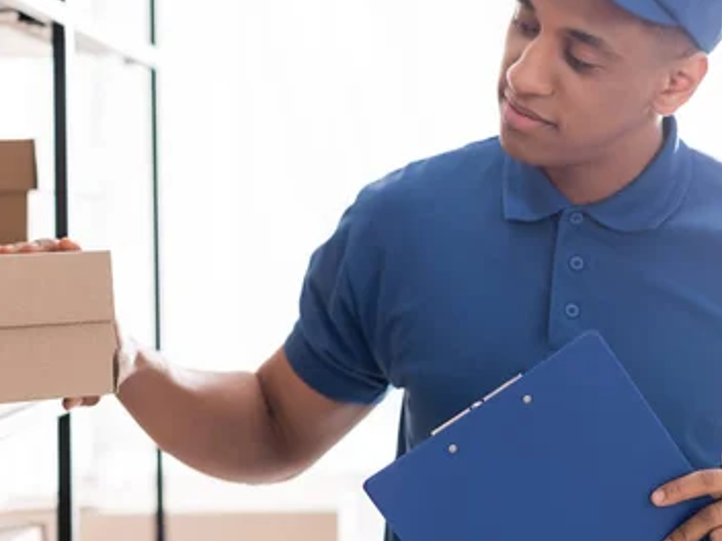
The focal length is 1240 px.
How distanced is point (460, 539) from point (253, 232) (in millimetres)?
1786

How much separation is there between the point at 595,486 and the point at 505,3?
187 centimetres

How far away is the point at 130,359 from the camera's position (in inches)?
48.0

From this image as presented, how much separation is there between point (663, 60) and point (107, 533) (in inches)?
69.1

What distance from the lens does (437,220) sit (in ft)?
4.11

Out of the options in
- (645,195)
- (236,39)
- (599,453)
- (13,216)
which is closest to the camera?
(599,453)

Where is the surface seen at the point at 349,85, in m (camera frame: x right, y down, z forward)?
(-0.02, -0.41, 2.75)

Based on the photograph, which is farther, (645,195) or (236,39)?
(236,39)

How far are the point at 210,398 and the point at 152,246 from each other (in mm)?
860

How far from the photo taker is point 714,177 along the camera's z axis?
4.15 ft

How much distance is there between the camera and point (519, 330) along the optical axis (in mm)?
1195

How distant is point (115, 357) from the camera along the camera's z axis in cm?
116

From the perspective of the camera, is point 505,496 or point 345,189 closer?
point 505,496

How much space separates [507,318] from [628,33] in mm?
297

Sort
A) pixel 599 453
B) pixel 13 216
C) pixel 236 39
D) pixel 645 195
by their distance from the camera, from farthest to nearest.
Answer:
pixel 236 39
pixel 13 216
pixel 645 195
pixel 599 453

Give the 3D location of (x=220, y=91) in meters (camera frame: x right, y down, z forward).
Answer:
(-0.31, -0.40, 2.78)

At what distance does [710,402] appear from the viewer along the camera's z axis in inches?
46.4

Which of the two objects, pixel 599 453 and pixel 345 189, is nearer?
pixel 599 453

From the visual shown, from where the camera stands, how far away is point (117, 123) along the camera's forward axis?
280 cm

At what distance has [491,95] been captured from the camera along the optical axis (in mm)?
2736

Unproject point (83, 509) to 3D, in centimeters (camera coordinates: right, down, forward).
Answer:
(-57, 50, 266)

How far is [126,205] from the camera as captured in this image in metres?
2.80

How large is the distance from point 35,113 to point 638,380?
188 cm
